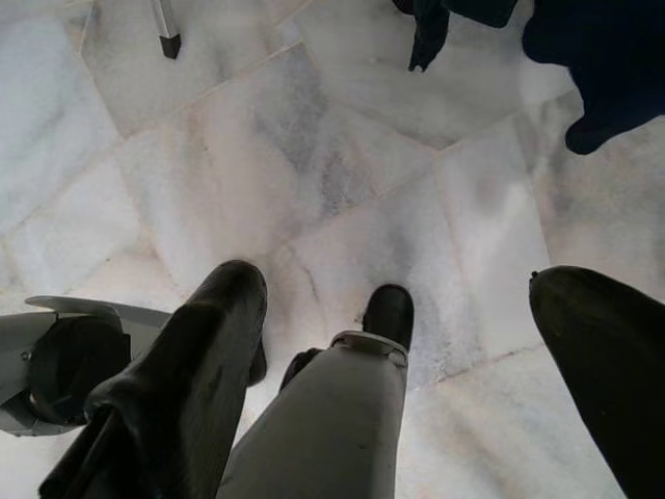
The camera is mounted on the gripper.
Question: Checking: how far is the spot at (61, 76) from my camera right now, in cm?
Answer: About 71.2 centimeters.

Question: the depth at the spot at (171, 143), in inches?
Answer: 26.9 inches, roughly.

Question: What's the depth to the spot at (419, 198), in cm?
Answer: About 62.6 centimeters.

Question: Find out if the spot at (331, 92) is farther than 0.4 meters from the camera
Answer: Yes

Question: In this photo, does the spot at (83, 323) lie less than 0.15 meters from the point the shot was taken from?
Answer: No

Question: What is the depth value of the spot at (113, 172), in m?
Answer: It's about 0.702 meters away.

